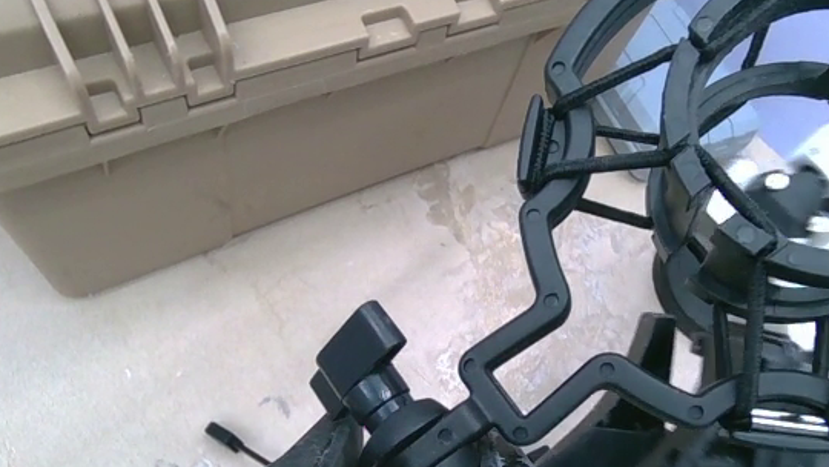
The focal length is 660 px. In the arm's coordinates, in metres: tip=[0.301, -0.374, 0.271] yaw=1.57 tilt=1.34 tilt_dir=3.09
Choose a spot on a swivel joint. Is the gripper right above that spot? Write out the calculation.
Swivel joint: at (422, 447)
Going straight down, the gripper lands at: (418, 422)
Error right in the image ≈ -0.001 m
Error up in the image ≈ -0.010 m
Image right, in the arm's axes = (cos(yaw), sin(yaw)) = (cos(1.57), sin(1.57)) = (0.001, 1.000)
Image up, in the arm's axes = (-sin(yaw), cos(yaw)) = (-1.000, 0.001)
Move = error right * image right + error up * image up = -0.001 * (0.001, 1.000) + (-0.010) * (-1.000, 0.001) = (0.010, -0.001) m
New position = tip + move = (0.301, -0.374) + (0.010, -0.001) = (0.311, -0.375) m
Length of the move = sqrt(0.010^2 + (-0.001)^2) = 0.010 m
Lined up (within 0.02 m)? 0.010 < 0.02, so yes
